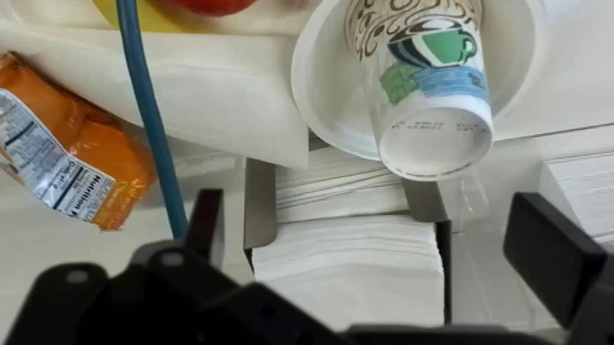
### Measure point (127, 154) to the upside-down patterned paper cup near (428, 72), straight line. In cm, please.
22.0

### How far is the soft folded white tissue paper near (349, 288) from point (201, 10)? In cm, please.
20.6

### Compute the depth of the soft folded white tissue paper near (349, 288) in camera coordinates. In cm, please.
36.5

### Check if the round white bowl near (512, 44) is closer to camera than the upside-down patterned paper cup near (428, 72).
no

